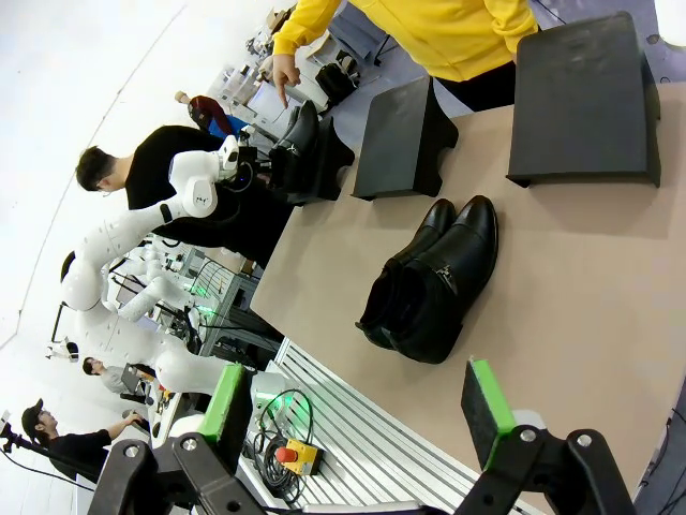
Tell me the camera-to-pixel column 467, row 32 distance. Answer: 0.73 metres
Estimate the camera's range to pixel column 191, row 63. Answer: 4.63 metres
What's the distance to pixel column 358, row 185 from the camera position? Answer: 0.85 metres
